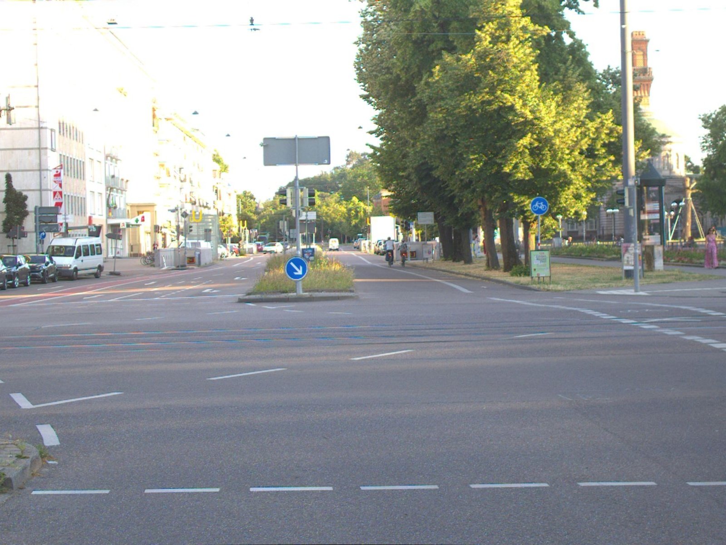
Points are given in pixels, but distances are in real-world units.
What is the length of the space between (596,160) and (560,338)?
3776 cm

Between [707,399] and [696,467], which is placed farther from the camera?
[707,399]

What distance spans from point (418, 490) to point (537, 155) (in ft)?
158

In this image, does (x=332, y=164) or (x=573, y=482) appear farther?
(x=332, y=164)

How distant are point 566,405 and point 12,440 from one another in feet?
18.0

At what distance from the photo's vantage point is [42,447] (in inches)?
448

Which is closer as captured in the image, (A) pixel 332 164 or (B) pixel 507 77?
(A) pixel 332 164

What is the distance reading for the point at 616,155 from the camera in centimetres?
6126

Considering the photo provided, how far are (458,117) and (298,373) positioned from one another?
42253 millimetres

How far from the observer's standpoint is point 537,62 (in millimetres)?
58489

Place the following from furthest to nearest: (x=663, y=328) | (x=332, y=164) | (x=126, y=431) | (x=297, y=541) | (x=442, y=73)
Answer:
(x=442, y=73)
(x=332, y=164)
(x=663, y=328)
(x=126, y=431)
(x=297, y=541)

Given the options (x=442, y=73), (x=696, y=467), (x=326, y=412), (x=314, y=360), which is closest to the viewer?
(x=696, y=467)

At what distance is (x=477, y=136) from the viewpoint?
207 feet

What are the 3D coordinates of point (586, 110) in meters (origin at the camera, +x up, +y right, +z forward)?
(6.09, 8.47, 59.11)

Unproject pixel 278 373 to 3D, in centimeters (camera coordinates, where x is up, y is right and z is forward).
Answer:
(-117, -100, 1827)

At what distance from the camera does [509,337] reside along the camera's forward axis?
76.4 feet

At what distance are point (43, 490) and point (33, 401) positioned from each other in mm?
5779

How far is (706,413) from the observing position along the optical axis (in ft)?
46.6

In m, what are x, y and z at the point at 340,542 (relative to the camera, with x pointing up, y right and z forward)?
(-1.43, -0.12, 8.30)

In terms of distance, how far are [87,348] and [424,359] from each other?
19.4 feet

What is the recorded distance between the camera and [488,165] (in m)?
59.3

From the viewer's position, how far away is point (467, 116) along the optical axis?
59579 millimetres

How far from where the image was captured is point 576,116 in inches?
2305
